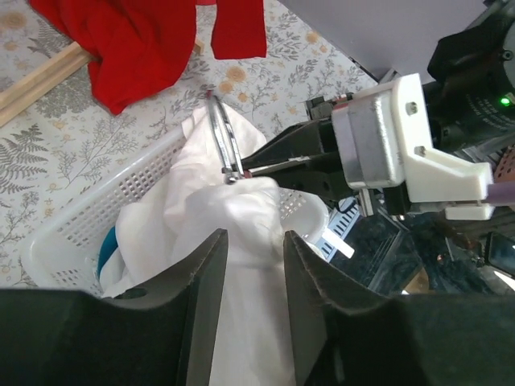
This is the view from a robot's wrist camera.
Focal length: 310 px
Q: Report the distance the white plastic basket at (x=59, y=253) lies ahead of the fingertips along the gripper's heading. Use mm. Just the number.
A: 123
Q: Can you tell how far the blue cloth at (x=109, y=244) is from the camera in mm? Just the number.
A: 453
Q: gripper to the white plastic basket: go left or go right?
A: left
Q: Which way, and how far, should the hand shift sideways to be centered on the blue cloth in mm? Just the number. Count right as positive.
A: -214
